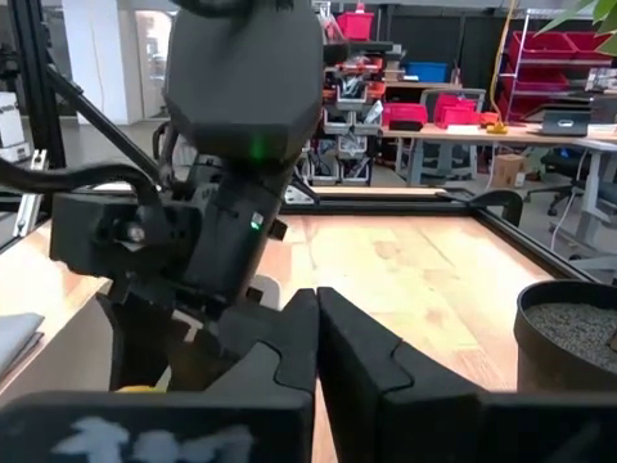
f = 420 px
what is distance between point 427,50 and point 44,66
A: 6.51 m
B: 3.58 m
B

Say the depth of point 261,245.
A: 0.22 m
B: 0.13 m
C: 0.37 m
A

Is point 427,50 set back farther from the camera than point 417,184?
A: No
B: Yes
B

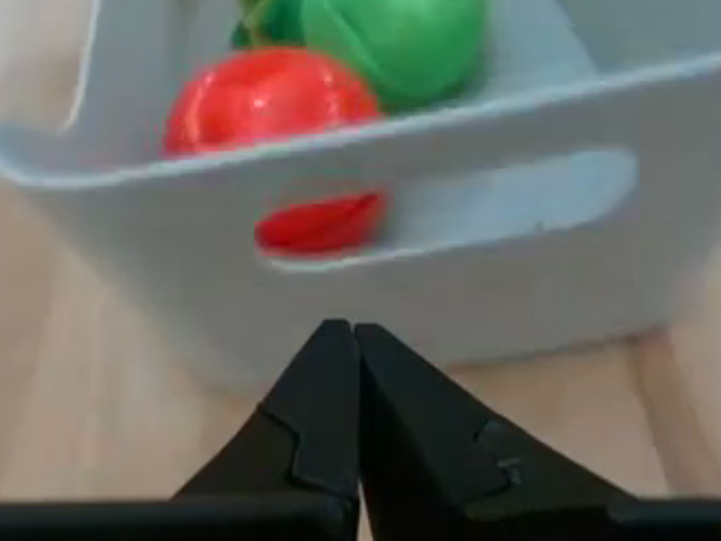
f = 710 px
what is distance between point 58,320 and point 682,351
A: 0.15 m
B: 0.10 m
A

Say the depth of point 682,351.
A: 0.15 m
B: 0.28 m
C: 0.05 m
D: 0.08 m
A

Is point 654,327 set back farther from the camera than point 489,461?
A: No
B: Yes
B

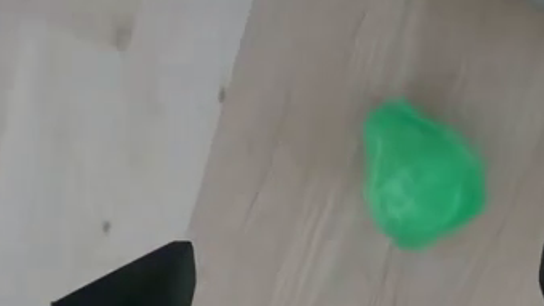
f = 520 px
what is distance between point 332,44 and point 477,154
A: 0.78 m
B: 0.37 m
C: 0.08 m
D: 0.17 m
C

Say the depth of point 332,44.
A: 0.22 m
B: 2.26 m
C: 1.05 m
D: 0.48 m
A

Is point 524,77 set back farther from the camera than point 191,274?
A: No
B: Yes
B

